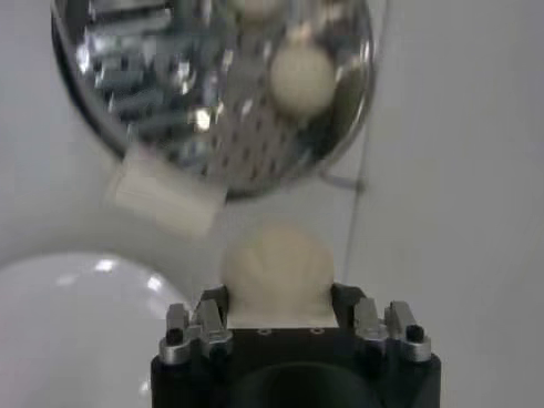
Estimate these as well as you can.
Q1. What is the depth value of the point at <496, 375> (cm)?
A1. 34.2

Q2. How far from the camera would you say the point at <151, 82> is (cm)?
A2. 36.6

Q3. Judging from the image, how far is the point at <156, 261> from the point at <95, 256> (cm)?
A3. 7.5

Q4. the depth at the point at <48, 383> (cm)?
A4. 40.5

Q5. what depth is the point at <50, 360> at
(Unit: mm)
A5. 408

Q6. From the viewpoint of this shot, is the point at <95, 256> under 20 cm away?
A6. No

